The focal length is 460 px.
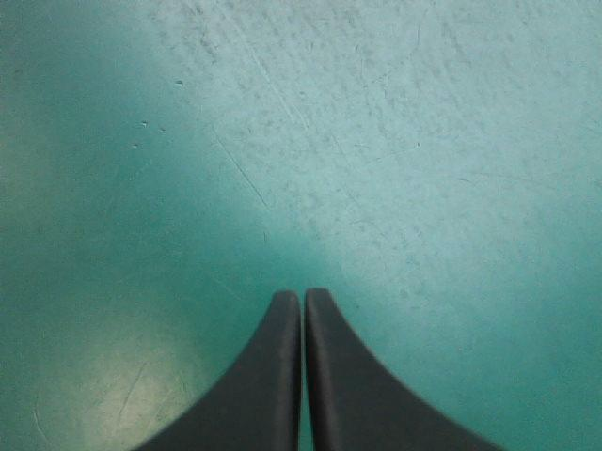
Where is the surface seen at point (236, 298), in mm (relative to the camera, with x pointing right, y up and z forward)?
(-33, -52, 250)

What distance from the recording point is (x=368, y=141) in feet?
0.845

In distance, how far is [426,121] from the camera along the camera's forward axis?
258 mm

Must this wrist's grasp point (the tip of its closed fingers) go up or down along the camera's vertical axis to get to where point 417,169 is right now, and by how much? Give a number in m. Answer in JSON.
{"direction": "up", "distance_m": 0.050}

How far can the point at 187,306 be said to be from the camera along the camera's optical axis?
25.0cm

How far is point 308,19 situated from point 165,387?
0.711ft

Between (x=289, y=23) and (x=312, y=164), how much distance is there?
8.3 centimetres

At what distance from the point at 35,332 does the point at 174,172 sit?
112 millimetres

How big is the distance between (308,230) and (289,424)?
188 mm

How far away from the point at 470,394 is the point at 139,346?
0.572 feet

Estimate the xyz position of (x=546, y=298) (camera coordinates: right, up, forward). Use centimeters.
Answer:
(13.0, -5.0, 24.6)

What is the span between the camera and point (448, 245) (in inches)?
9.85

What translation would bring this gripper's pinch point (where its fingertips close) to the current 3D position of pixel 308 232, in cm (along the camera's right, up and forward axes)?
(0.5, 1.5, 13.3)

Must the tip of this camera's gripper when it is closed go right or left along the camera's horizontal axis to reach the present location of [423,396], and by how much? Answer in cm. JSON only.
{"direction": "right", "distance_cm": 6.4}

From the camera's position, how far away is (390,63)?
262 mm

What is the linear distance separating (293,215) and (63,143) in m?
0.134

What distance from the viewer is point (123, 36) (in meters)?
0.267

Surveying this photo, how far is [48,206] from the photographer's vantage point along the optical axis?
0.845 ft

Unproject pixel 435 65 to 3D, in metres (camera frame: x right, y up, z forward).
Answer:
(0.077, 0.077, 0.261)

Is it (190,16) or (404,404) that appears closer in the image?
(404,404)

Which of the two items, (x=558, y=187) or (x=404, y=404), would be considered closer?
(x=404, y=404)

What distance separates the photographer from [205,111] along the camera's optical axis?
0.262 m

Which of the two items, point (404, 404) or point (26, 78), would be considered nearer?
point (404, 404)

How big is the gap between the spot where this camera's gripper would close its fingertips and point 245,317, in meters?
0.135

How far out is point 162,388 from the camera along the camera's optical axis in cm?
24.6
